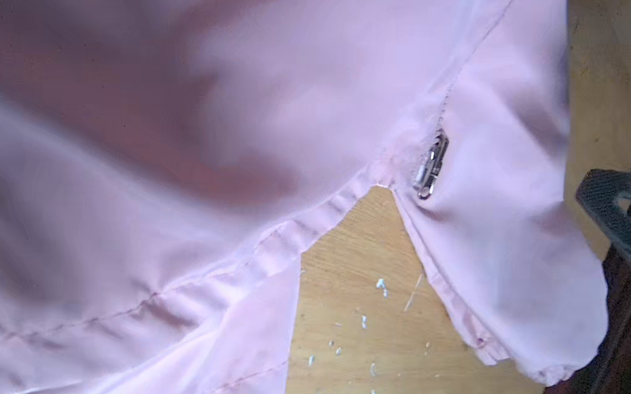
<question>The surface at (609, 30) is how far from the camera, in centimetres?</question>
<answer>~39.2 centimetres.</answer>
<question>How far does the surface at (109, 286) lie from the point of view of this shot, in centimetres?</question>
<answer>~11.5 centimetres.</answer>
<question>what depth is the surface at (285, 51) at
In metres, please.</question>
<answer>~0.130 metres.</answer>
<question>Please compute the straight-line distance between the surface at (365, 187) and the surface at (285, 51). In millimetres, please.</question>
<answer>~104 millimetres.</answer>
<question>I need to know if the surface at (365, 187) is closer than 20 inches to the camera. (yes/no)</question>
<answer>Yes.</answer>
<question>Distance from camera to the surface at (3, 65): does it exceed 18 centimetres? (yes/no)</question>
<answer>No.</answer>
